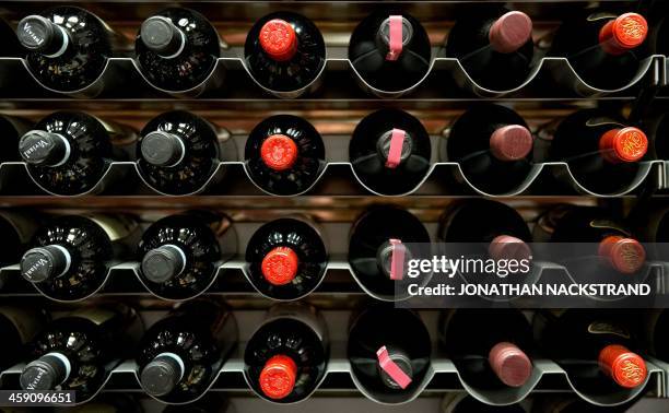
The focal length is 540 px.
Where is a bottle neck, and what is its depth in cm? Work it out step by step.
Location: (43, 36)
Edge pixels: (18, 25), (68, 47)
Span in the image = sqrt((68 - 18)^2 + (47 - 25)^2) = 55 px
Actual span ≈ 4.3 cm
Depth = focal length * actual span / span in the image = 540 * 4.3 / 55 = 42.2 cm
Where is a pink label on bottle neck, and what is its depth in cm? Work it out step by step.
Location: (395, 38)
Edge pixels: (394, 60), (397, 15)
Span in the image = sqrt((397 - 394)^2 + (60 - 15)^2) = 45 px
Actual span ≈ 3.4 cm
Depth = focal length * actual span / span in the image = 540 * 3.4 / 45 = 40.8 cm
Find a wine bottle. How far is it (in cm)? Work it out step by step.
Location: (80, 350)
Edge pixels: (21, 387), (136, 313)
Span in the image = sqrt((136 - 21)^2 + (387 - 313)^2) = 137 px
Actual span ≈ 12.3 cm
Depth = focal length * actual span / span in the image = 540 * 12.3 / 137 = 48.5 cm
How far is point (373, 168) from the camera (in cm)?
48.1
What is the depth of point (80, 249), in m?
0.474
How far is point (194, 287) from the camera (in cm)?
47.7
